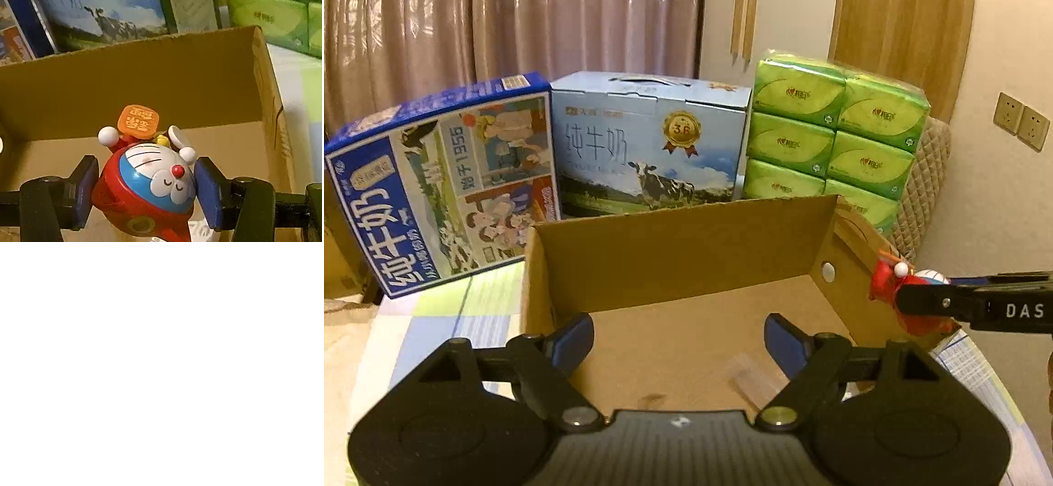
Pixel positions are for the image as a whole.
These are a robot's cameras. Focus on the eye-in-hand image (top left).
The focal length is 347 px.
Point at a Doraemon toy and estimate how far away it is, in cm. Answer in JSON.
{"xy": [147, 189], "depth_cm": 12.8}
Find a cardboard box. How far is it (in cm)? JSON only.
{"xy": [102, 85], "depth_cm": 36.5}
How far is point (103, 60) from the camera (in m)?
0.342
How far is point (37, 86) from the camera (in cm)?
37.6
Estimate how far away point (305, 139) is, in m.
0.343
